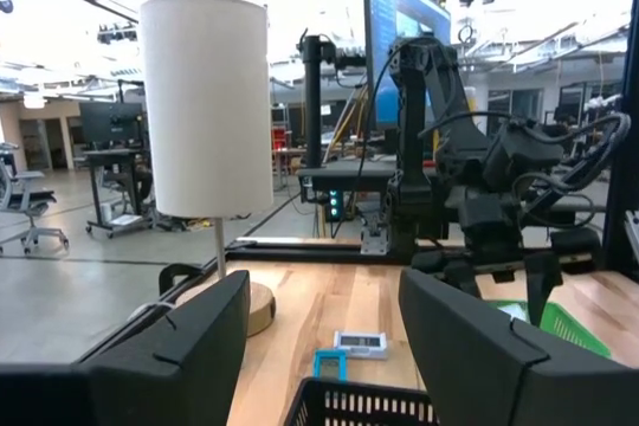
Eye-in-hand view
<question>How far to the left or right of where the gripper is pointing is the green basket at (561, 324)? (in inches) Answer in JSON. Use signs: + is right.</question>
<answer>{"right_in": 11.2}</answer>
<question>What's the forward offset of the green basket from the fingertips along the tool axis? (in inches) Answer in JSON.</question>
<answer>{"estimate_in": 10.0}</answer>
